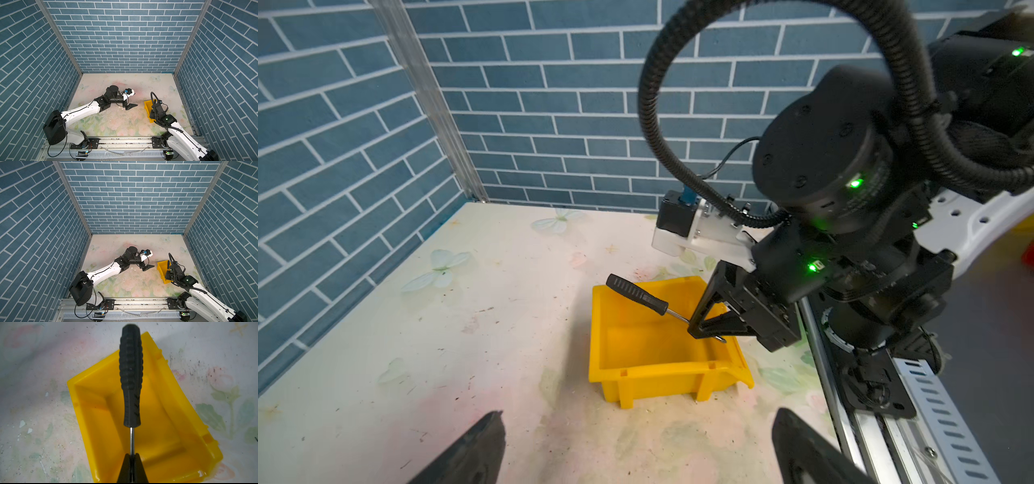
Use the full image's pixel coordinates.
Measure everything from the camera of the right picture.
> Please say distance from gripper finger tip until the bin located at (648, 371). In cm, please.
18.5 centimetres, roughly.
> How far forward until the jaws are level with the screwdriver located at (638, 296)? In cm, please.
Approximately 18.7 centimetres.
> Sideways move to line up with the screwdriver located at (638, 296), please. In cm, please.
0.4 centimetres right, approximately.
